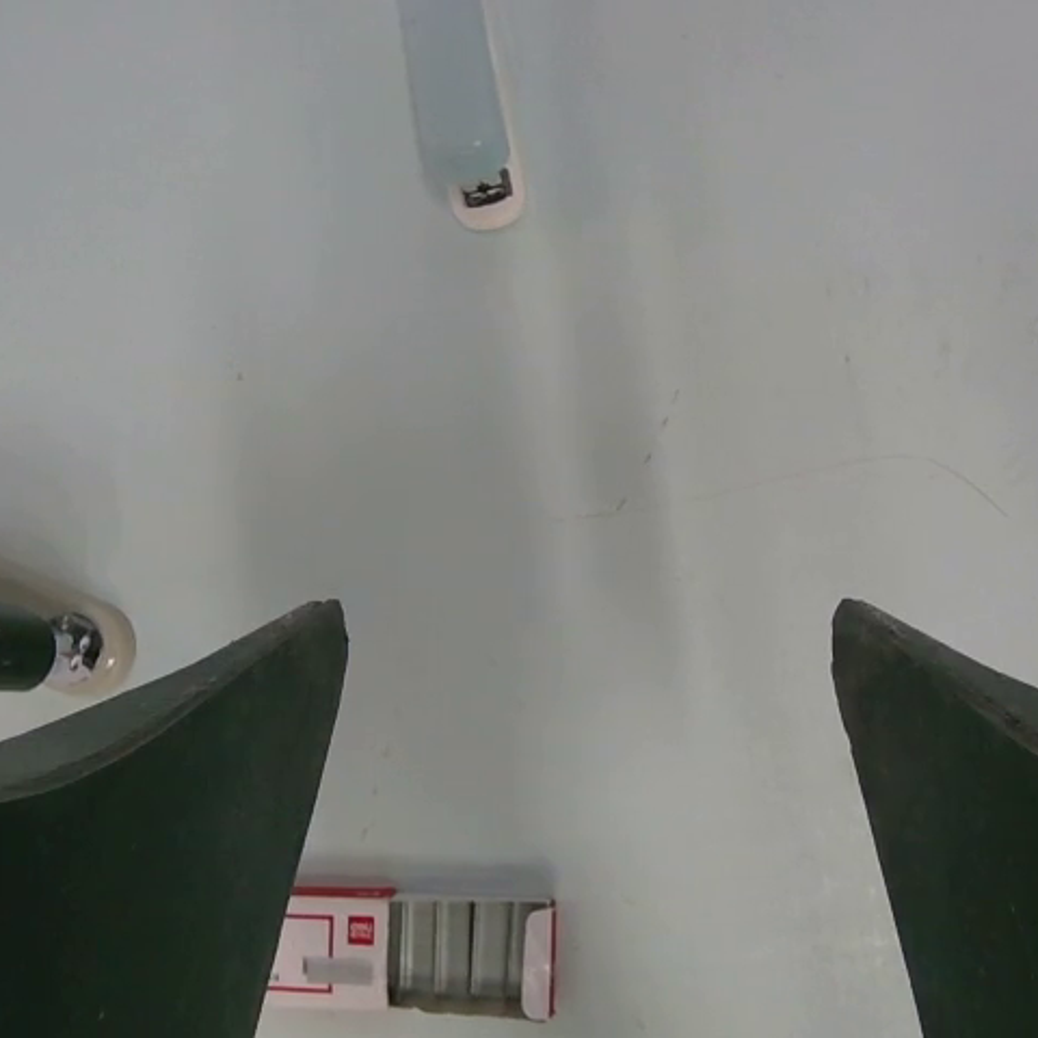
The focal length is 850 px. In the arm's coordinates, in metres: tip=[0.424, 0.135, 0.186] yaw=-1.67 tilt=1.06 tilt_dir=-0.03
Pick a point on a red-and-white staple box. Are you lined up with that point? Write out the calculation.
Red-and-white staple box: pixel (420, 952)
Going straight down, the gripper lands at: (645, 644)
Gap right in the image ≈ -0.083 m
Gap up in the image ≈ -0.109 m
Image right, in the arm's axes = (cos(yaw), sin(yaw)) = (cos(-1.67), sin(-1.67)) = (-0.099, -0.995)
Image up, in the arm's axes = (-sin(yaw), cos(yaw)) = (0.995, -0.099)
Move = gap right × image right + gap up × image up = -0.083 × (-0.099, -0.995) + (-0.109) × (0.995, -0.099) = (-0.100, 0.093) m
Target = tip + move = (0.424, 0.135) + (-0.100, 0.093) = (0.324, 0.228) m
Distance to move = √((-0.100)² + 0.093²) = 0.137 m
Lined up (within 0.02 m)? 0.137 ≥ 0.02, so no
